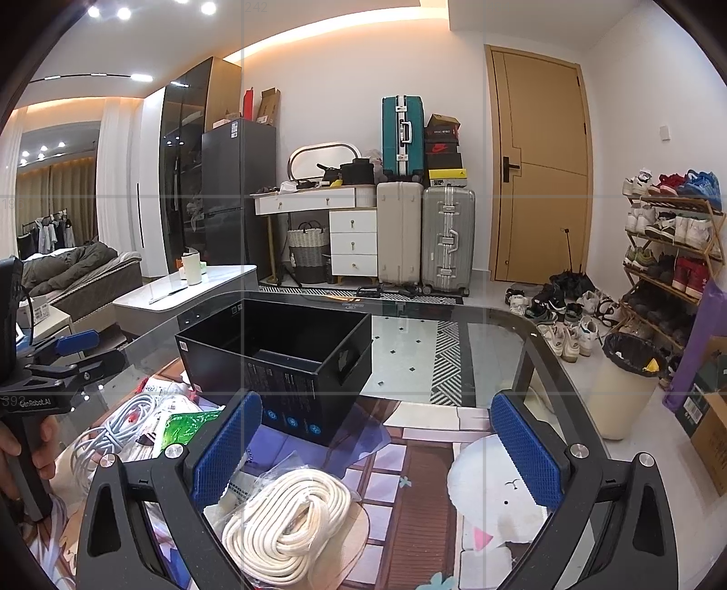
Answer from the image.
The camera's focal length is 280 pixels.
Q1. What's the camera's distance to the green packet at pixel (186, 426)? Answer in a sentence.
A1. The green packet at pixel (186, 426) sits about 147 millimeters away.

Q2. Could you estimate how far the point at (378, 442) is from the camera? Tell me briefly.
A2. Close to 215 millimeters.

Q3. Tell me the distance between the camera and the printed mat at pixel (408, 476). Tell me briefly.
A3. About 182 millimeters.

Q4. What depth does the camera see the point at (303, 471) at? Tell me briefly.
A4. About 158 millimeters from the camera.

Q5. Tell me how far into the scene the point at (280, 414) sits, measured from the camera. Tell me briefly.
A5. Around 211 millimeters.

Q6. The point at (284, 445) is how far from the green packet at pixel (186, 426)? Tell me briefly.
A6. approx 87 millimeters

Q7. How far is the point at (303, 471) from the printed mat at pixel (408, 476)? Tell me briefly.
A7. Looks like 78 millimeters.

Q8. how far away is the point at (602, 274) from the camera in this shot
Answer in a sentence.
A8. The depth is 1665 millimeters.

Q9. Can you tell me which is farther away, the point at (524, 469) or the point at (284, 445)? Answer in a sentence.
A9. The point at (284, 445) is further away.

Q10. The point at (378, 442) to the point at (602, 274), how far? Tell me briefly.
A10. About 2340 millimeters, straight-line.

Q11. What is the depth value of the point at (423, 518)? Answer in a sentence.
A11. The point at (423, 518) sits about 147 millimeters away.

